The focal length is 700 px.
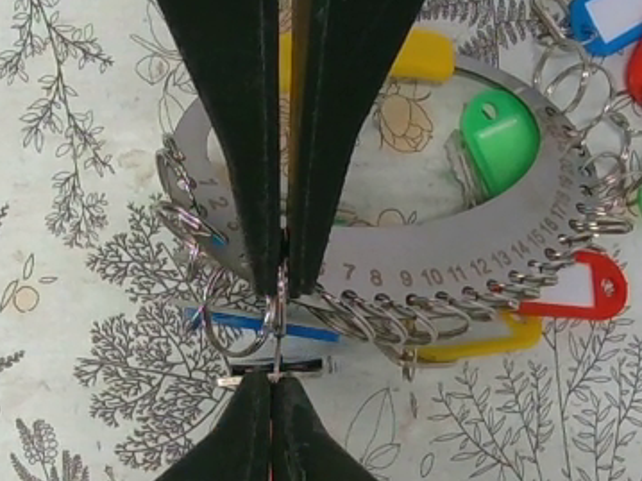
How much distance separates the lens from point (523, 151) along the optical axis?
21.2cm

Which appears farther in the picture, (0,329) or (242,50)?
(0,329)

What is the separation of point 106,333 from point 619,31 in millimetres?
186

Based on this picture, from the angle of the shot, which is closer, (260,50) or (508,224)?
(260,50)

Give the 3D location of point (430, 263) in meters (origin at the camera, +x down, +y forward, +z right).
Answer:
(0.006, 0.169, 0.026)

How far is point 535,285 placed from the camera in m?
0.178

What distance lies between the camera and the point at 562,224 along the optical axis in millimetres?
189

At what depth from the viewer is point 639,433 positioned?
0.221 metres

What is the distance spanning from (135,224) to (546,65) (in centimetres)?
13.8

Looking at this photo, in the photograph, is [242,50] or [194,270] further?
[194,270]

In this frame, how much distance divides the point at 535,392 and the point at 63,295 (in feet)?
0.479

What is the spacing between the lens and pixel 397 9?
0.315 feet

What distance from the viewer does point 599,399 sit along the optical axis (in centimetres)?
22.0

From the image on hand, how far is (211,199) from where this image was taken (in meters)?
0.166

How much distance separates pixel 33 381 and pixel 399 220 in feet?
0.390

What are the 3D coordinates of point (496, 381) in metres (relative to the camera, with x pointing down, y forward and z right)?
(0.044, 0.216, 0.054)

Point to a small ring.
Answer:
(231, 338)

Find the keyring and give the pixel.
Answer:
(451, 278)

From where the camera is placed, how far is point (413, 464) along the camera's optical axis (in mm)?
209
